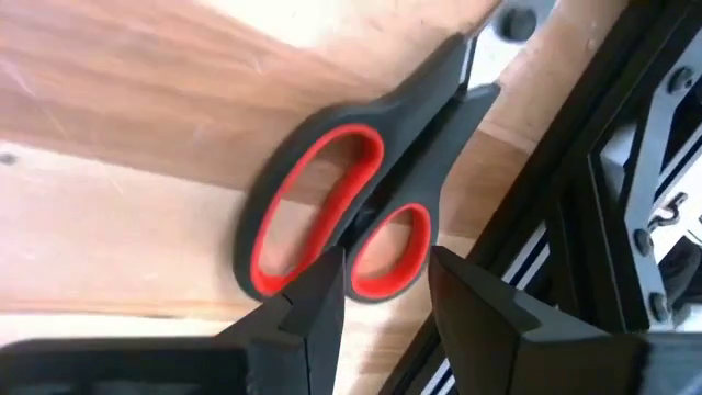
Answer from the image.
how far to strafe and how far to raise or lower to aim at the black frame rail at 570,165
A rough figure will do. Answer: 7 centimetres to the right, then 2 centimetres up
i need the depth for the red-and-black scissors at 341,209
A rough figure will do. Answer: 12 centimetres
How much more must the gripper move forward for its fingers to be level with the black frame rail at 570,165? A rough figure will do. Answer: 4 centimetres
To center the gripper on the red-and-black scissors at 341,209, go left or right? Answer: left
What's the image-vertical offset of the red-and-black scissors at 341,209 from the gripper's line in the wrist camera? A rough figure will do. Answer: 1 centimetre up
